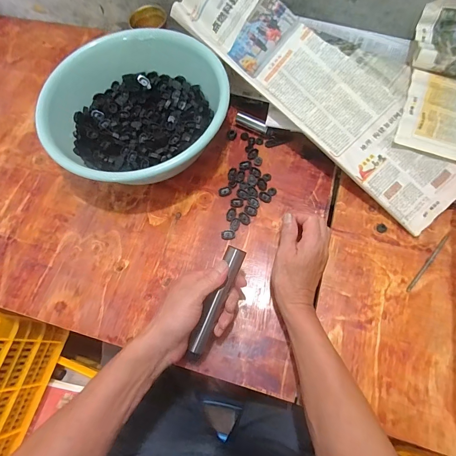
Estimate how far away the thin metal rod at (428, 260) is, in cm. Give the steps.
Endpoints: (449, 233), (407, 292)
Real size ≈ 10.4 cm
Apparent size = √((449 - 407)² + (292 - 233)²) = 72 px
Focal length ≈ 310 px
Distance from the camera = focal length · real size / apparent size = 310 · 10.4 / 72 = 44.8 cm
